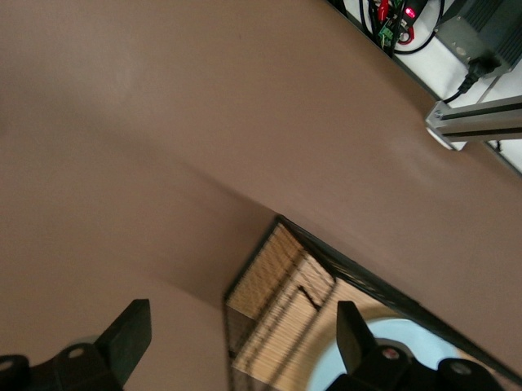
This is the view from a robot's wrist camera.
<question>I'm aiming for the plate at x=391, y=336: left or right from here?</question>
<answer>Right</answer>
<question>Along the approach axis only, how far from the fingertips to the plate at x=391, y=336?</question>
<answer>7.1 in</answer>
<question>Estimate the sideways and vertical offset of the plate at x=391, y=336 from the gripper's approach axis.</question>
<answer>Right: 6.1 in / down: 4.3 in</answer>
